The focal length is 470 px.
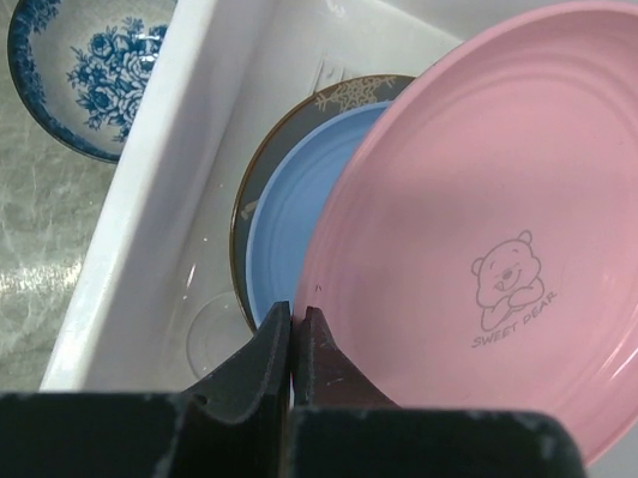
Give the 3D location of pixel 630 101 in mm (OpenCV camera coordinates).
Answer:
(112, -50, 170)

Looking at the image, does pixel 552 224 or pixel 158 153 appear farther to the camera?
pixel 552 224

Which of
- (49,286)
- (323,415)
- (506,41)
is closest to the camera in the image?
(323,415)

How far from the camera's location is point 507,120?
157mm

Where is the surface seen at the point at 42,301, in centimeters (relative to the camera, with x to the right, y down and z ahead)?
(-17.7, 4.0, 29.7)

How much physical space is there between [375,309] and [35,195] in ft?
0.812

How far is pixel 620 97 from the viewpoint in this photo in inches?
6.62

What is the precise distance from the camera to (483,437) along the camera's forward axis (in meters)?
0.031

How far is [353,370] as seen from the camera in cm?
9.0

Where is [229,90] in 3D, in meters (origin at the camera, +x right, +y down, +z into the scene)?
(-0.048, -0.080, 0.258)

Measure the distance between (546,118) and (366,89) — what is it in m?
0.148

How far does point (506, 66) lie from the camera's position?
0.478 feet

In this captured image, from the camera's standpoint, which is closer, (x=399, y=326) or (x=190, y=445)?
(x=190, y=445)

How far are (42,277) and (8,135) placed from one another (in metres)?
0.092

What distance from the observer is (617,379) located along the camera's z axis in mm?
210

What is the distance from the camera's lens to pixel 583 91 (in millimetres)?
163

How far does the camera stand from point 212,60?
185 mm

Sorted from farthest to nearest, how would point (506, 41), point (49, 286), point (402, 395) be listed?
point (49, 286)
point (402, 395)
point (506, 41)

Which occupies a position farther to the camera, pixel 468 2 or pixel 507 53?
pixel 468 2

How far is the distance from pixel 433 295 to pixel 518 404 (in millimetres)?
78

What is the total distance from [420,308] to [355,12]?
0.243 metres

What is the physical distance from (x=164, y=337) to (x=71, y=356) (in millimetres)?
144

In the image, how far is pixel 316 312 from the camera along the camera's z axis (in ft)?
0.443
